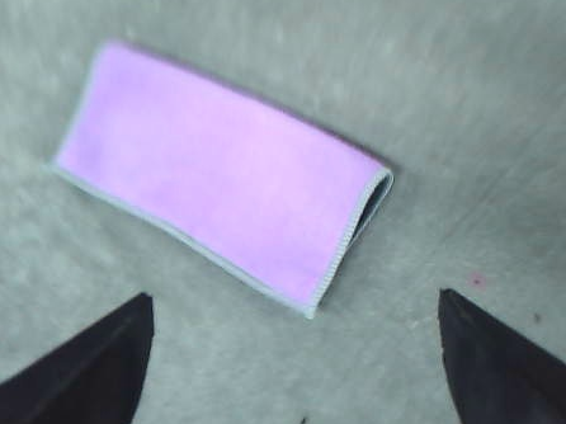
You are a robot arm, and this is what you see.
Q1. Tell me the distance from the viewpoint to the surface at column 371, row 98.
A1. 38.8 cm.

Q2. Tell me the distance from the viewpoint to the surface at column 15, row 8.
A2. 51.0 cm.

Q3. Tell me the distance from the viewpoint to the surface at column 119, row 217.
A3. 42.8 cm.

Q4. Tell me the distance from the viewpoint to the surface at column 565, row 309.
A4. 32.3 cm.

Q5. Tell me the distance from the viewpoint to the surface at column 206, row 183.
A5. 40.5 cm.

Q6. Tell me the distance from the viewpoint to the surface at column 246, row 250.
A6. 38.1 cm.

